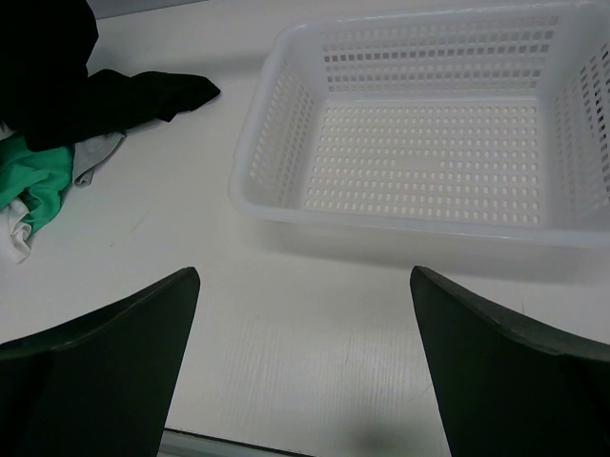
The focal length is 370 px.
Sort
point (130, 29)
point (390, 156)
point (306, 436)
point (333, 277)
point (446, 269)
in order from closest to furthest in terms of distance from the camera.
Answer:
point (306, 436), point (446, 269), point (333, 277), point (390, 156), point (130, 29)

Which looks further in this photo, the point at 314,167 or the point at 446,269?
the point at 314,167

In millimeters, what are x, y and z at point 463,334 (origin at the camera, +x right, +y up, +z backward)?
(43, -28, -102)

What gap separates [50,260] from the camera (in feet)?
1.717

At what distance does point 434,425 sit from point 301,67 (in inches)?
16.42

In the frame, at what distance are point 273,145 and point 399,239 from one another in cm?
17.5

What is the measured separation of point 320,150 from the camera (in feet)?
1.572

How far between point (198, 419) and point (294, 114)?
35.8cm

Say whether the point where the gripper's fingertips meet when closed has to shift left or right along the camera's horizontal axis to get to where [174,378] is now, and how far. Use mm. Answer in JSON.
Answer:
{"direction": "left", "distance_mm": 44}

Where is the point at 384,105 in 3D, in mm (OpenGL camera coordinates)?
(102, 168, -484)

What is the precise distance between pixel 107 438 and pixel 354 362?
12.16 inches

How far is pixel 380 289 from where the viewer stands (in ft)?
1.283

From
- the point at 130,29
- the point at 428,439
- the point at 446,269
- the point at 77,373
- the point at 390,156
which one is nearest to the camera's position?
the point at 77,373

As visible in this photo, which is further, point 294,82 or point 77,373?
point 294,82

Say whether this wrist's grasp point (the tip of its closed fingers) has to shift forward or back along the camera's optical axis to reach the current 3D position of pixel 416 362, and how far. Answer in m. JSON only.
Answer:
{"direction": "forward", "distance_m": 0.205}

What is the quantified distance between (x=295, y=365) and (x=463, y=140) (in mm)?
319

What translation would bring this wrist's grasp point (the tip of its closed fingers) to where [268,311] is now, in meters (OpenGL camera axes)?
(-0.040, -0.069, -0.262)

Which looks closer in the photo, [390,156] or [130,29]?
[390,156]

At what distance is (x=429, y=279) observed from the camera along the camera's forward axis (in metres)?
0.130

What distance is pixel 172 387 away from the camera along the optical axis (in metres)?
0.124

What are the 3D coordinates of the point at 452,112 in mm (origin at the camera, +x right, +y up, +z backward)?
(180, 148, -454)

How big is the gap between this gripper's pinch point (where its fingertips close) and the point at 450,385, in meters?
0.065

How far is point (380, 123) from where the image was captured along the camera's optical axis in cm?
47.5

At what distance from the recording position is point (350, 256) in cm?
41.5

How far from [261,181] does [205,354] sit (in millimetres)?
200

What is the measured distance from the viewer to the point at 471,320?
9.7 cm

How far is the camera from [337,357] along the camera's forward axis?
1.228 ft
